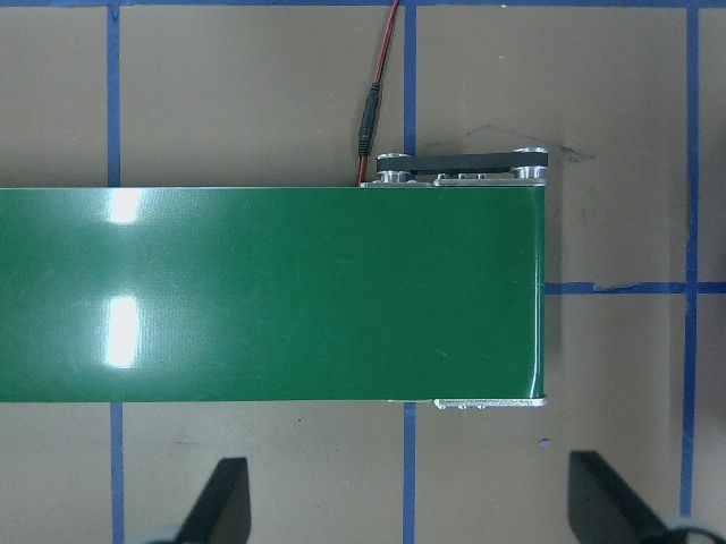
Query: Camera distance of point column 166, row 266? No need to be exact.
Result: Around 36 centimeters.
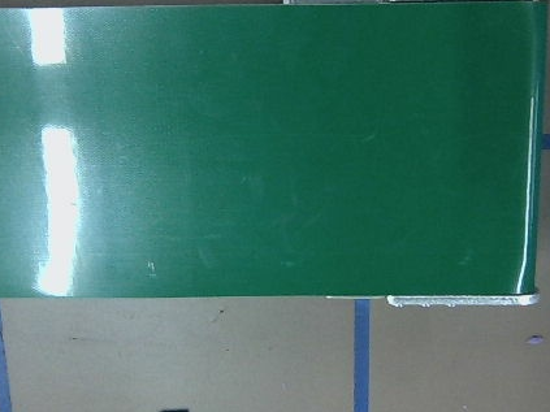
Query: Camera distance of point column 57, row 400? No need to be exact.
Result: Around 42 centimeters.
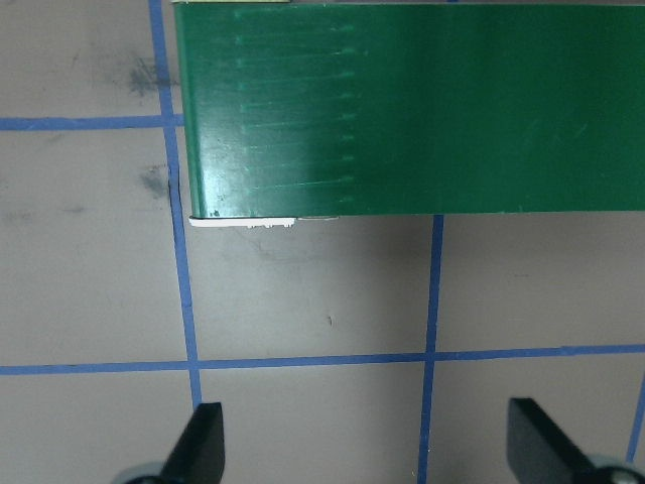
Query: Camera distance of point column 28, row 172? No need to be exact.
Result: Around 41 centimeters.
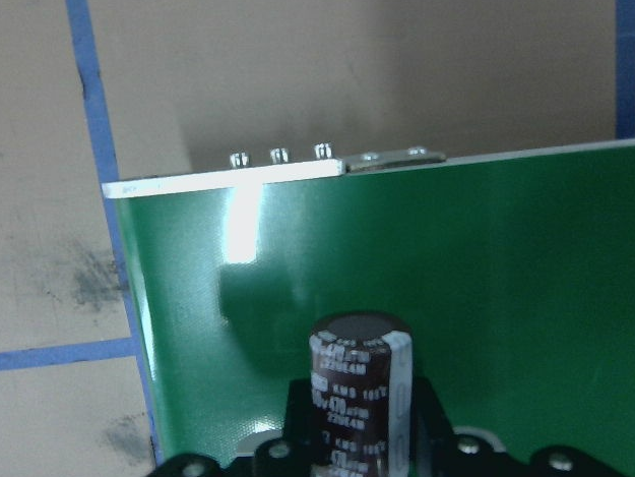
Query: Camera distance of point column 534, row 33? No need to be exact.
Result: Around 21 centimeters.
